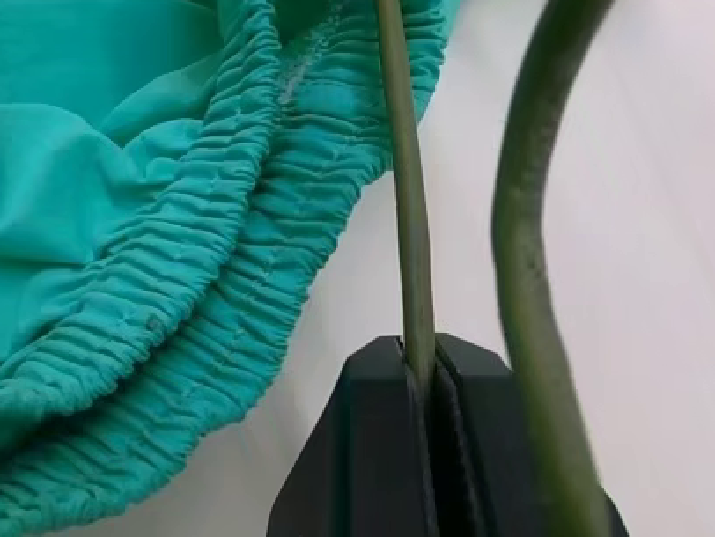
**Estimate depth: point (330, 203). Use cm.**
about 10.1 cm

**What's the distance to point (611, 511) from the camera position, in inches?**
about 2.5 in

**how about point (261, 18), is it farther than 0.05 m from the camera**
yes

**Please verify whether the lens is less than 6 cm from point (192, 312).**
no

